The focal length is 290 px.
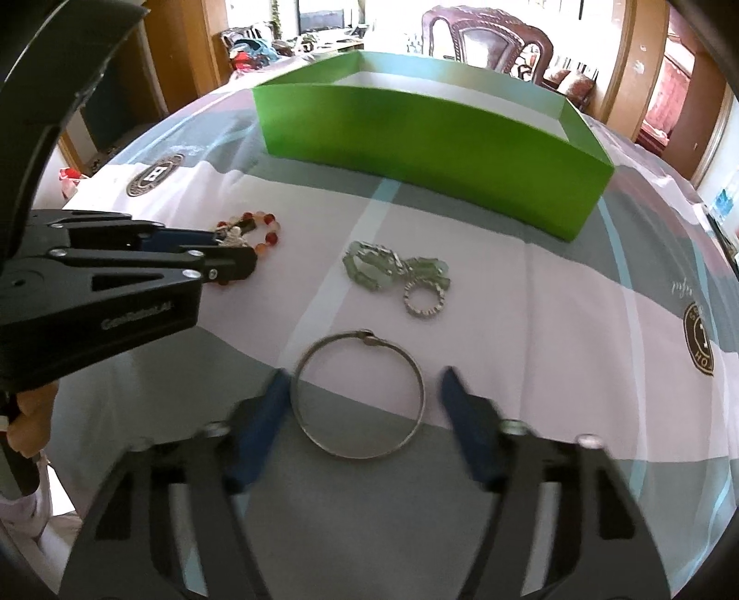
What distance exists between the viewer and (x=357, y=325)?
14.1 cm

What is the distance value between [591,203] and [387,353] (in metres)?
0.168

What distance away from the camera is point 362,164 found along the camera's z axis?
0.671ft

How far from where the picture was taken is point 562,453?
6.1cm

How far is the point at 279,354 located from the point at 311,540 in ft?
0.293

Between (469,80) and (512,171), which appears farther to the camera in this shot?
(469,80)

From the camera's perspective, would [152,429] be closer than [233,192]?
Yes

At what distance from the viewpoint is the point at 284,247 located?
0.169 m

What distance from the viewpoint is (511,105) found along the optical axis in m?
0.250

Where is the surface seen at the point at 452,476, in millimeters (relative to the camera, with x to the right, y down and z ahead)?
(37, 75, 100)

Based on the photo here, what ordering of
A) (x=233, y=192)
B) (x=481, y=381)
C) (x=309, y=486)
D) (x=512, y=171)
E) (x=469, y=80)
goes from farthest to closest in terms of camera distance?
(x=469, y=80)
(x=233, y=192)
(x=512, y=171)
(x=481, y=381)
(x=309, y=486)

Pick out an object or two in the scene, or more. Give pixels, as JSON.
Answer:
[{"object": "silver bangle", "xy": [359, 394]}]

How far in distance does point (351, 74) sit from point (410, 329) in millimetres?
342

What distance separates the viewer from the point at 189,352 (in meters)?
0.131

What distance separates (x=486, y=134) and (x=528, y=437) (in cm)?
16.3

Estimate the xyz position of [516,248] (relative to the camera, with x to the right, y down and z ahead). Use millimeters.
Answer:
(101, -35, 169)

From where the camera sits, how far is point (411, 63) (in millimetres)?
260

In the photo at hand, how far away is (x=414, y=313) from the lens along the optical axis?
0.467ft
